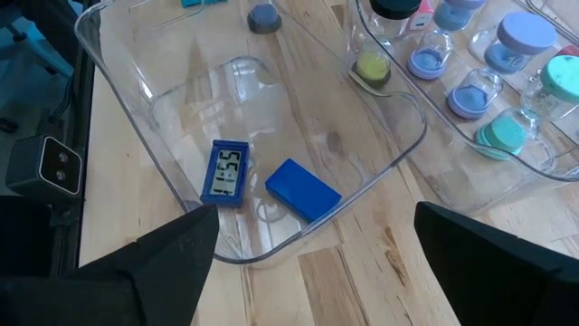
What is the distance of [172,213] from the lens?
268 millimetres

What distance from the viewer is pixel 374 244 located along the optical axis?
259mm

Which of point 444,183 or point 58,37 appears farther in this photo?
point 58,37

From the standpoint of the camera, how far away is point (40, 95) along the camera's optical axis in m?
1.308

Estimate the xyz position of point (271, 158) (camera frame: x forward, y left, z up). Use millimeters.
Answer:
(297, 24, 6)

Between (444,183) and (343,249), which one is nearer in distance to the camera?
(343,249)

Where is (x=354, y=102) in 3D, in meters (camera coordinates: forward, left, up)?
(0.334, -0.067, 0.069)

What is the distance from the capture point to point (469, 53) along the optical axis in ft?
1.234

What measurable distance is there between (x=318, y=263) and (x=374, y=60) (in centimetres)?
23.0

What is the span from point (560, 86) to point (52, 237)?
0.431 meters

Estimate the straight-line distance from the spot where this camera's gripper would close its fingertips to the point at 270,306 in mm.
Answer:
160

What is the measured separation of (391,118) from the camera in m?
0.325

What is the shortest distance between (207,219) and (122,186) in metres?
0.230

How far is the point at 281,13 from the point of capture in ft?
1.326

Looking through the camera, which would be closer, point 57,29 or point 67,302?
point 67,302

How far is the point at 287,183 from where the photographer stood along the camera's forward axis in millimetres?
263

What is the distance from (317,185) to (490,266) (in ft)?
0.634

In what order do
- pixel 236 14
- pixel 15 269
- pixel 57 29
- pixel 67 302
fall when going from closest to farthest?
pixel 67 302 → pixel 15 269 → pixel 236 14 → pixel 57 29

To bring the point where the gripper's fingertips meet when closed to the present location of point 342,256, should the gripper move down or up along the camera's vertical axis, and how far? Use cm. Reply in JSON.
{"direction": "down", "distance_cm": 6.2}

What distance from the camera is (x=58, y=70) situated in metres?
1.328

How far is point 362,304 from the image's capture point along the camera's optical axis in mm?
236

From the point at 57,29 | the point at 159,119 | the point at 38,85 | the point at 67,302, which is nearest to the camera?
the point at 67,302

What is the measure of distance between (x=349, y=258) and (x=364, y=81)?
0.206 m

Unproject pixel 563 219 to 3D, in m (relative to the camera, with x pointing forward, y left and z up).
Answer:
(0.273, -0.253, -0.053)

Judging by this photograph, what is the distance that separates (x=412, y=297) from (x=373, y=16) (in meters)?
0.249

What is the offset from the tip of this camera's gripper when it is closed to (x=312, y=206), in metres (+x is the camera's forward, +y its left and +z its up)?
(0.144, -0.004, -0.019)

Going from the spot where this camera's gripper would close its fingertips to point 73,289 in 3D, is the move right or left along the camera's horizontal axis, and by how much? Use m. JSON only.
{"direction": "left", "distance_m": 0.044}
